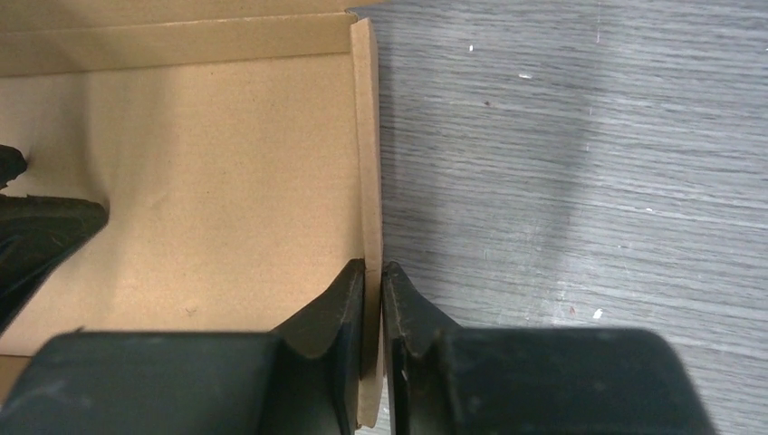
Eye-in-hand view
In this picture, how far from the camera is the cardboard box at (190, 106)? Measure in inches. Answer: 6.3 in.
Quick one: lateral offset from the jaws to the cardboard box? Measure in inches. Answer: Left: 2.9 in.
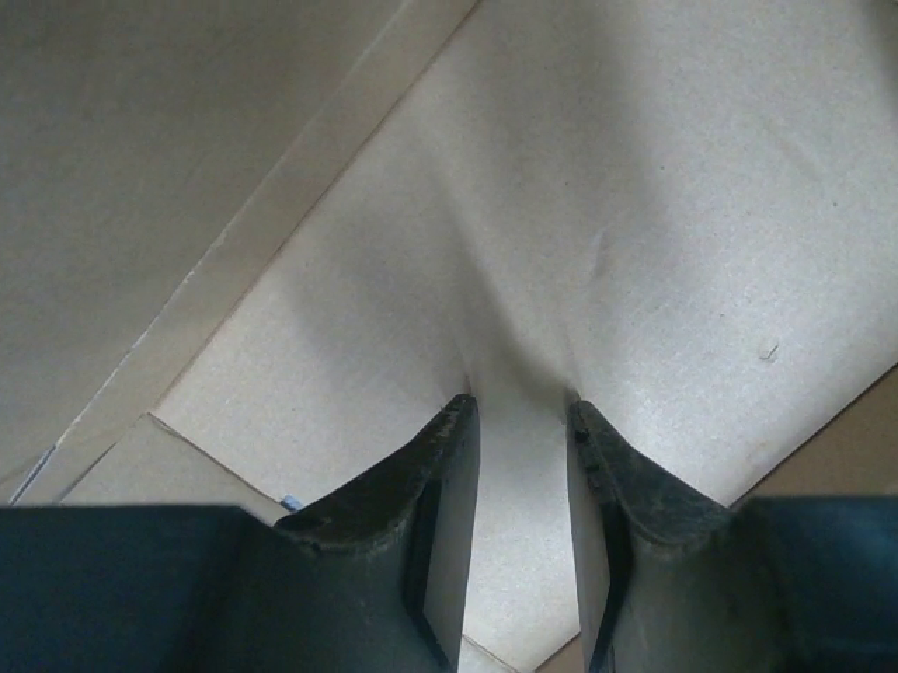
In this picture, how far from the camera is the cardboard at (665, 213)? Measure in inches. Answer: 5.3 in.
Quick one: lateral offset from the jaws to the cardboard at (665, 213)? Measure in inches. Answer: Right: 1.3 in.
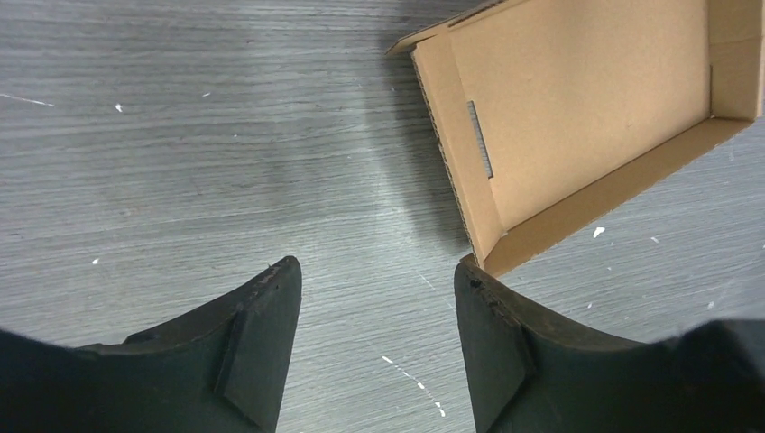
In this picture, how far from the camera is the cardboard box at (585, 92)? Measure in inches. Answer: 9.9 in.
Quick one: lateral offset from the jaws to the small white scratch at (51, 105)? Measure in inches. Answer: Left: 5.4 in.
